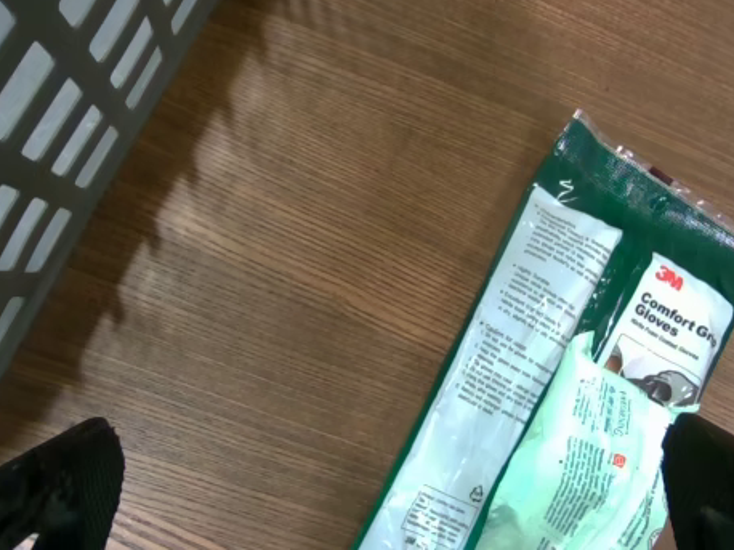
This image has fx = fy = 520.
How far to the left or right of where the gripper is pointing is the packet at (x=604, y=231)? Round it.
11 centimeters to the right.

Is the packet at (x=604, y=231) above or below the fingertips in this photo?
Above.

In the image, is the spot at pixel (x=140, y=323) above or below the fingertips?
Above.

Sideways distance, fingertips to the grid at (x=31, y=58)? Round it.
9 centimeters to the left.

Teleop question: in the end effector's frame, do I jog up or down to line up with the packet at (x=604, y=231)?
Down.

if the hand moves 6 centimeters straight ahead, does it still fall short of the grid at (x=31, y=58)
Yes.

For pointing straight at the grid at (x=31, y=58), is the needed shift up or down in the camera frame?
Up.

